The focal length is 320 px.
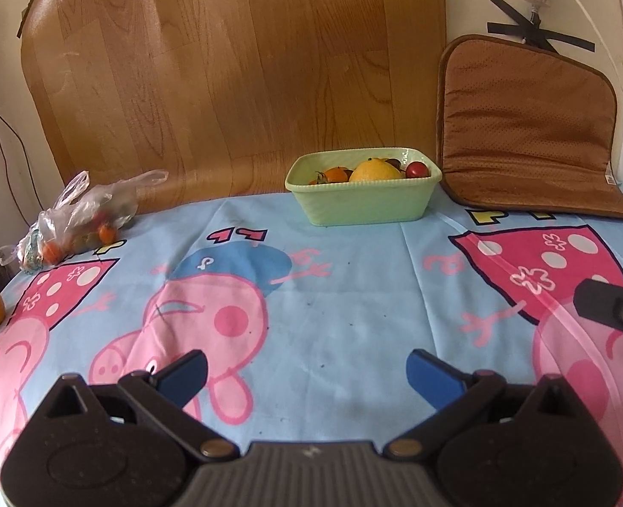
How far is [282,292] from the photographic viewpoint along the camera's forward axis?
0.866ft

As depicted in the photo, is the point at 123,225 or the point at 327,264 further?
the point at 123,225

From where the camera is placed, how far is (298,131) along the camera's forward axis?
18.47 inches

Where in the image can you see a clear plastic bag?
[77, 218]

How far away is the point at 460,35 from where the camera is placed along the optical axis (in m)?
0.351

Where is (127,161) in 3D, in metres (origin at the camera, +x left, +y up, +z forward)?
(0.344, 0.179, 0.509)

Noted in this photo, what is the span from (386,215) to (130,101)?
1.513 ft

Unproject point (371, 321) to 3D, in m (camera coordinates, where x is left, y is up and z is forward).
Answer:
(-0.043, -0.049, 0.223)

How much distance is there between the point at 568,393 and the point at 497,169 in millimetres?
459

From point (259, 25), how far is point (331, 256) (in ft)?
1.125

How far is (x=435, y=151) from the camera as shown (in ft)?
1.516

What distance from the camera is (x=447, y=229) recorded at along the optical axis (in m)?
0.312

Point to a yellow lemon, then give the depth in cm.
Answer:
[377, 172], 32.7 cm

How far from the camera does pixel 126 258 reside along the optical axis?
36.3cm

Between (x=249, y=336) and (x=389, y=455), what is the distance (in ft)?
0.604

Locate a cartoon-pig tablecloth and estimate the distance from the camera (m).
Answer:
[346, 284], 0.262 m

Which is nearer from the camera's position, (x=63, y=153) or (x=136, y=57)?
(x=136, y=57)

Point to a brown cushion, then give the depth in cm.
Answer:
(525,126), 39.5 cm

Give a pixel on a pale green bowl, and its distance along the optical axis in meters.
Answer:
[363, 203], 0.326 meters

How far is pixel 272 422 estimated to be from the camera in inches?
6.55

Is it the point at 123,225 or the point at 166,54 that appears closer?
the point at 166,54

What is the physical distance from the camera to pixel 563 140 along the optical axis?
39.4 cm

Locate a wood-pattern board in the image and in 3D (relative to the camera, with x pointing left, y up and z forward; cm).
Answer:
(235,79), at (11.1, 26.0, 41.4)
